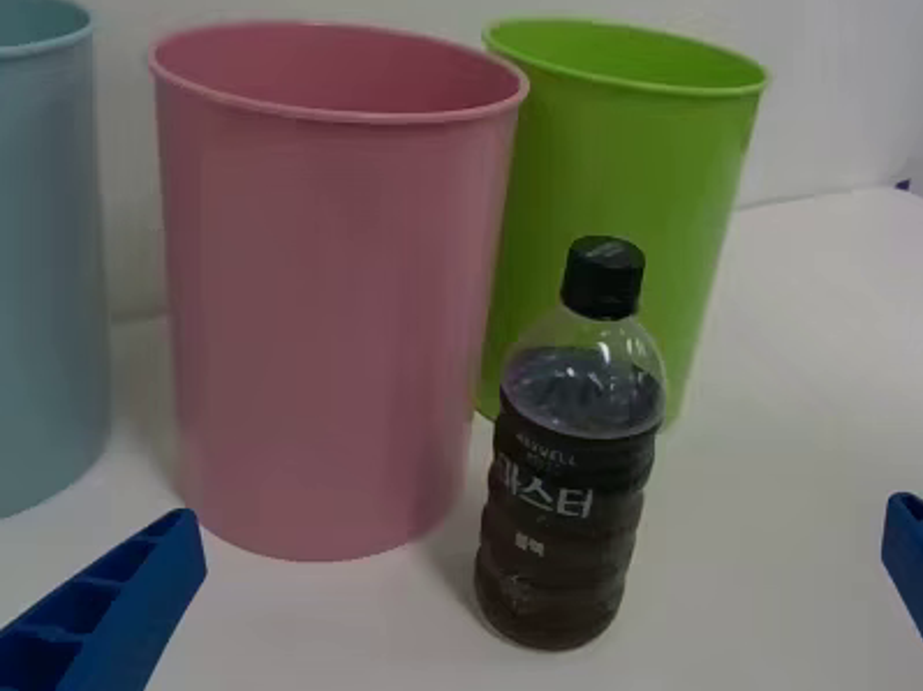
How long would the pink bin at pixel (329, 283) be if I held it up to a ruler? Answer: 26.8 centimetres or so.
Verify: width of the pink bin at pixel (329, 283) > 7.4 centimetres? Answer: yes
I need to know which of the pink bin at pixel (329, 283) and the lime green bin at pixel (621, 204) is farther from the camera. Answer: Farther: the lime green bin
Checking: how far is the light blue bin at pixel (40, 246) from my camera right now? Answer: I'd estimate 39.0 centimetres.
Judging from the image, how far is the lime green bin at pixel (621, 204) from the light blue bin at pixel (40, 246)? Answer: It's about 27.1 centimetres.
